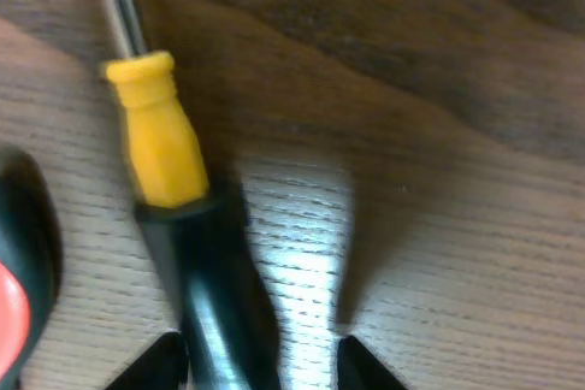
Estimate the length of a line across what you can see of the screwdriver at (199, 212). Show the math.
True span ≈ 2.1 cm
Endpoints: (142, 233), (242, 198)
Apparent span = √((242 − 142)² + (233 − 198)²) = 106 px
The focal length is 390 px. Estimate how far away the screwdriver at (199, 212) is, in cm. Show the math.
Distance from the camera = focal length × true span / apparent span = 390 × 2.1 / 106 = 7.7 cm
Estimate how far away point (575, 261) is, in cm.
8.8
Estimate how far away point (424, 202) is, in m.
0.08
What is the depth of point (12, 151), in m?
0.08
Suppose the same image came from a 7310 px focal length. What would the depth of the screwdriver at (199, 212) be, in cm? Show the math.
Distance from the camera = focal length × true span / apparent span = 7310 × 2.1 / 106 = 144.8 cm
